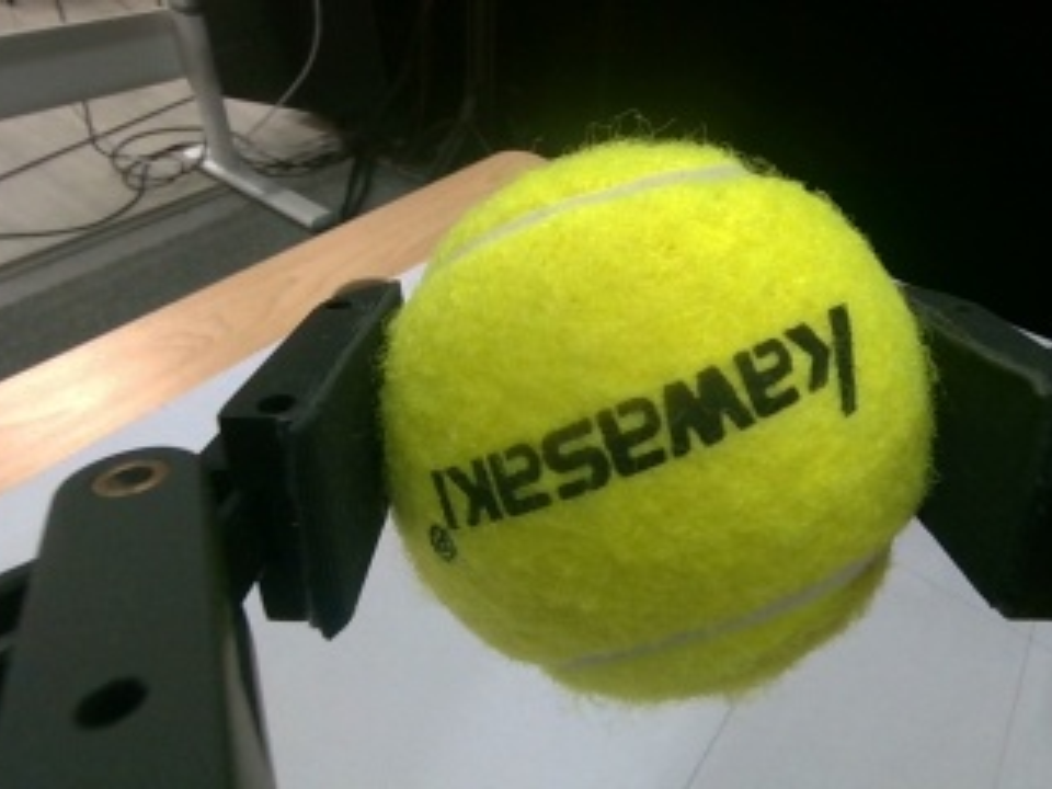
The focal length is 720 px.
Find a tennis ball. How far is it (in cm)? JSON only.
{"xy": [659, 422], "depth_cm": 5.6}
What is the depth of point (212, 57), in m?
1.674
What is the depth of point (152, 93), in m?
2.209
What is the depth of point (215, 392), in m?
0.363
